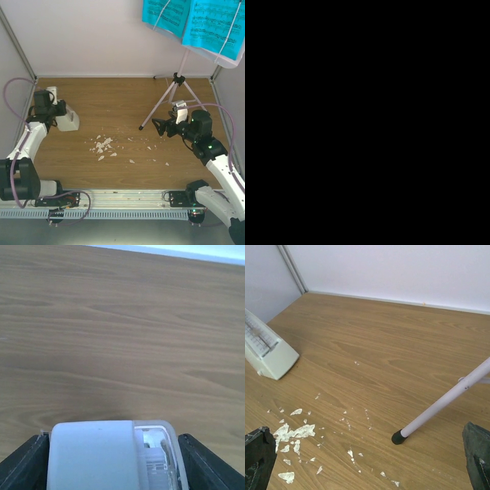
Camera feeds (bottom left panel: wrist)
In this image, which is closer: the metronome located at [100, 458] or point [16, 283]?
the metronome located at [100, 458]
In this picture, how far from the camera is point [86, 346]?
307 mm
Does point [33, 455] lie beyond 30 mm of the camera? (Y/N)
Y
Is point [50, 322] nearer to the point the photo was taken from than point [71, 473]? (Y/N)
N
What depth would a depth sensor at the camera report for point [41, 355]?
293 mm
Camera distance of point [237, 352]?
337 mm
